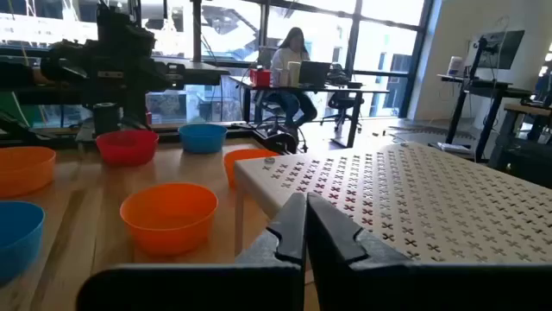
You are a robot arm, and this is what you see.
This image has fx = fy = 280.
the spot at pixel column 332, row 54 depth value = 4.29 m.
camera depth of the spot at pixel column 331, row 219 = 0.08 m.
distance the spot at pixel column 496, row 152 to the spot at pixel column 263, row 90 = 2.24 m.
